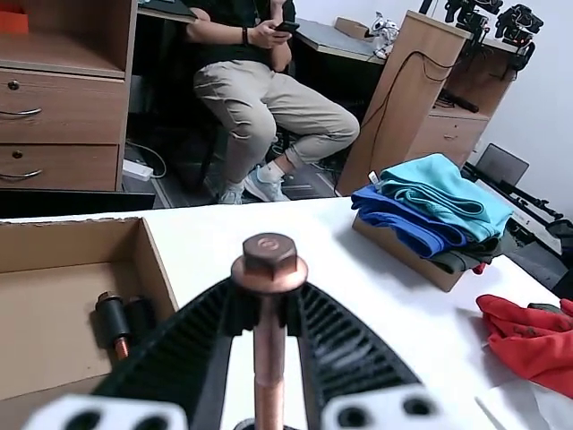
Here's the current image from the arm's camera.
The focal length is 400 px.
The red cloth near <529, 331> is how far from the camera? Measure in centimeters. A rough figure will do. It's roughly 40 cm from the lens.
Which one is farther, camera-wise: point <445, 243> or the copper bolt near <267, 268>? Point <445, 243> is farther.
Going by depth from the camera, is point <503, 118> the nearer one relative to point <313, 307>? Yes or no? No.
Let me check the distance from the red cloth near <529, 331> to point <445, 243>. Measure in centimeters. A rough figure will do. I'd say 12 cm.
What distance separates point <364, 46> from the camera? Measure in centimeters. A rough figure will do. Estimated at 216 cm.
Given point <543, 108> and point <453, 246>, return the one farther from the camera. Point <543, 108> is further away.
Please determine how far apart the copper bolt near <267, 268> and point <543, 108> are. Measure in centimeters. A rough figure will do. About 284 cm, straight-line.
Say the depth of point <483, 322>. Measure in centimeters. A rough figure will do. Approximately 48 cm.
